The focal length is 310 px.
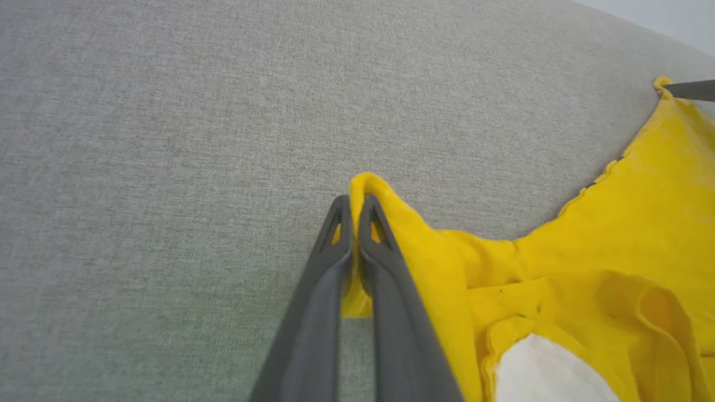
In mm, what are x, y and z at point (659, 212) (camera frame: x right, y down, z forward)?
(200, 8, 202)

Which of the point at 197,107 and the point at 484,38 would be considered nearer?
the point at 197,107

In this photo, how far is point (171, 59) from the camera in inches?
5.89

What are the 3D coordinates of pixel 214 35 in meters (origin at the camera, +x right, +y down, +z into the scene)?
(-0.081, -0.093, 0.162)

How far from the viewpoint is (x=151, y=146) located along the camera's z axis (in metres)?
0.13

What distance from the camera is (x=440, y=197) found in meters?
0.16

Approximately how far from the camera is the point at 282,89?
0.523 feet

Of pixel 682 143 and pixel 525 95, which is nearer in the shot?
pixel 525 95

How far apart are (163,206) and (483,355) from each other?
14.5cm

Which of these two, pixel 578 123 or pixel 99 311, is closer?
pixel 99 311

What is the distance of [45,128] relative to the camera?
12.2 cm

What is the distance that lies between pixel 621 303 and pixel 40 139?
27.2 centimetres

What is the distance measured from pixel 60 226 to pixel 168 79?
8.2cm

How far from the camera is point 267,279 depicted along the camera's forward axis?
0.13 metres

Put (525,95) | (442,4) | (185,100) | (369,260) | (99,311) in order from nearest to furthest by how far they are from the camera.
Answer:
(369,260), (99,311), (185,100), (525,95), (442,4)

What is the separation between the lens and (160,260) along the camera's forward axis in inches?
4.63

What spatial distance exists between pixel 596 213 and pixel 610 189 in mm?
27

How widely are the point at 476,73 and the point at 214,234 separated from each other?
0.19m

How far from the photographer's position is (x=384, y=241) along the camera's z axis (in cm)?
8.7

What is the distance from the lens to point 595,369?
0.430 feet

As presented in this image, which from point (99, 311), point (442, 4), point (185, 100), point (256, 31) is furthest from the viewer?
point (442, 4)

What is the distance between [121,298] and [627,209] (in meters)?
0.27

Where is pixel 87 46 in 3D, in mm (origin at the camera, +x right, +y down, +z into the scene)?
(-138, -78, 141)
